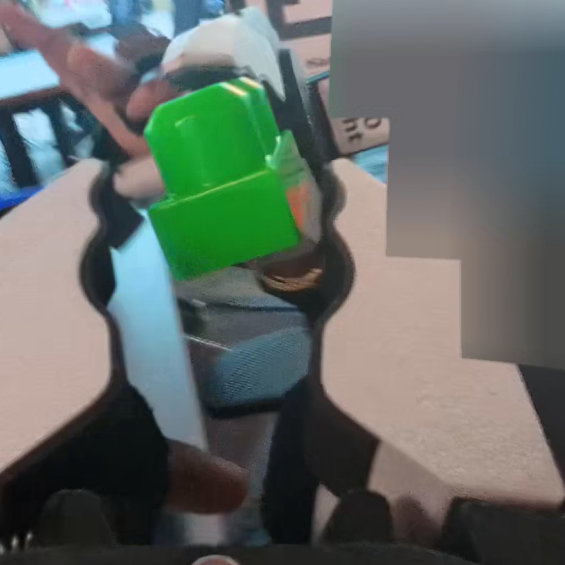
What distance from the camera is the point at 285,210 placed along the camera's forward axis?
0.405 feet

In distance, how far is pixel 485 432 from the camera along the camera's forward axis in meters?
0.073

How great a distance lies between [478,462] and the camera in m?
0.070

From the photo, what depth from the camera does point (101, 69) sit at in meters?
0.170

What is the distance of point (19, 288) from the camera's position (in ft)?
0.278

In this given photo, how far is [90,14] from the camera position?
4058mm

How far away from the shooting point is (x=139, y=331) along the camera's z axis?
19.48 inches

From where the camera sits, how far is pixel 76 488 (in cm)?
7.2
